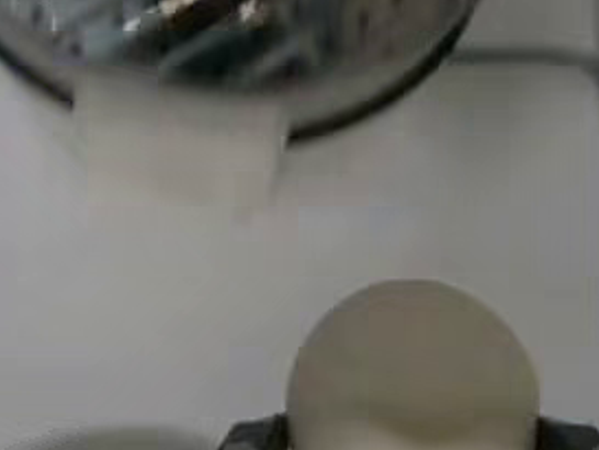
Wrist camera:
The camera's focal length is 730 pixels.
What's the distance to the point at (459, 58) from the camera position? 0.556 m
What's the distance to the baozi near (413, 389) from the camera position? 0.224 m
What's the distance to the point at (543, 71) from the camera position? 0.563 m
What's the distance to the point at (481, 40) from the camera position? 0.562 m
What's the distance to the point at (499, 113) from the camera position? 0.550 m
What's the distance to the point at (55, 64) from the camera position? 0.303 m
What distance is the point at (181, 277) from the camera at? 0.488 m
